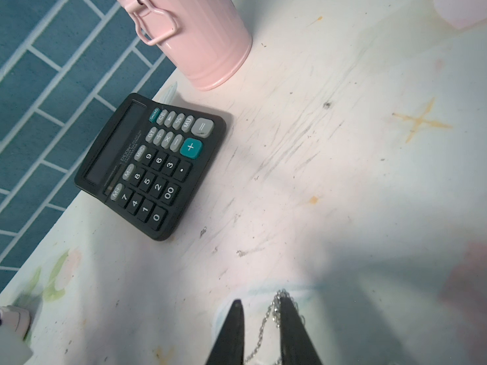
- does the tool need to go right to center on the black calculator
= No.
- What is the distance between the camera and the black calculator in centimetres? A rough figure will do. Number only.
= 22
